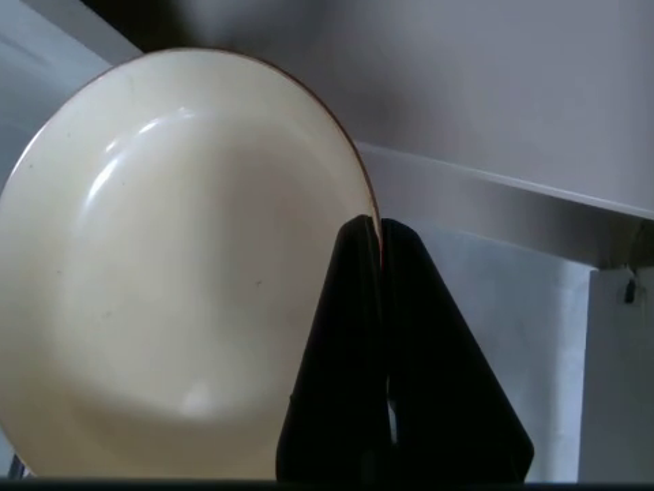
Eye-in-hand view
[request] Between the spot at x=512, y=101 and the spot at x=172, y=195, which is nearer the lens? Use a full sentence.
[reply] Between the spot at x=172, y=195 and the spot at x=512, y=101, the lens is nearest to the spot at x=172, y=195.
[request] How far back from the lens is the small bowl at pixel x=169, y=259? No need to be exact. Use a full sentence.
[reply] The estimated depth of the small bowl at pixel x=169, y=259 from the camera is 19 centimetres.
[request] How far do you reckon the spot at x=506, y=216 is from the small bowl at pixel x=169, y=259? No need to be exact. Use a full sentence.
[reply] As the crow flies, the spot at x=506, y=216 to the small bowl at pixel x=169, y=259 is 53 centimetres.
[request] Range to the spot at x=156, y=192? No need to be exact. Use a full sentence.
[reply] The spot at x=156, y=192 lies at roughly 19 centimetres from the camera.
